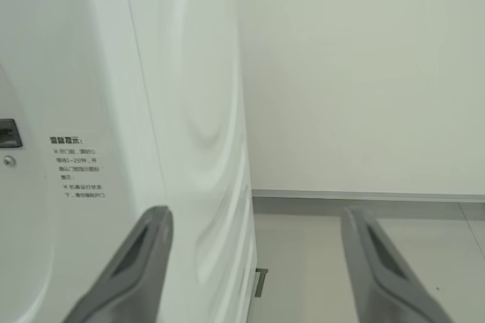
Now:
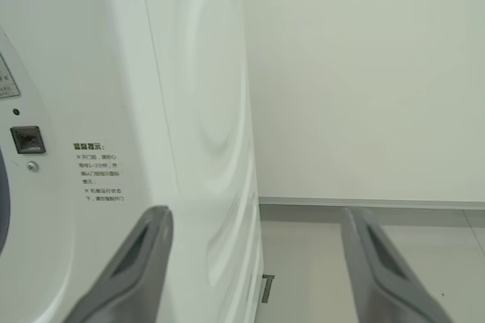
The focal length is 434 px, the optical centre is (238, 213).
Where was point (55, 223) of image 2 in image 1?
[35, 220]
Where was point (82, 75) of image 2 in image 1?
[57, 64]
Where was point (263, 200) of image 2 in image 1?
[256, 193]
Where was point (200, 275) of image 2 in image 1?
[188, 272]
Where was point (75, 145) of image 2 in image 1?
[52, 139]
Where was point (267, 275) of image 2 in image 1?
[260, 269]
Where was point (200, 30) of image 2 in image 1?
[187, 17]
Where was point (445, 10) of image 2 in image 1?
out of view
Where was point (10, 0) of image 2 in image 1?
out of view
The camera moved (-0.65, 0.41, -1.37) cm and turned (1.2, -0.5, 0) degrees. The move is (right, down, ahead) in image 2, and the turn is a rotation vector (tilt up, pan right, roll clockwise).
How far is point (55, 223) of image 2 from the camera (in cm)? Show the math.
In image 1: (35, 220)
Lens distortion: small
Without the rotation = (35, 220) rotated by (-1.2, 0.5, 0) degrees = (39, 229)
Shift in x = 39 − 55 = -16 px
Pixels from centre = 39 − 238 = -199 px
Depth = (focal length × move right − pixels from centre × move ahead) / shift = (434 × (-0.65) − (-199) × (-1.37)) / (-16) = (-282.1 − 272.63) / (-16) = -554.73 / (-16) = 34.7 cm
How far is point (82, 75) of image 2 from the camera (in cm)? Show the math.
In image 1: (57, 64)
Lens distortion: small
Without the rotation = (57, 64) rotated by (-1.2, 0.5, 0) degrees = (63, 75)
Shift in x = 63 − 82 = -19 px
Pixels from centre = 63 − 238 = -175 px
Depth = (focal length × move right − pixels from centre × move ahead) / shift = (434 × (-0.65) − (-175) × (-1.37)) / (-19) = (-282.1 − 239.75) / (-19) = -521.85 / (-19) = 27.5 cm
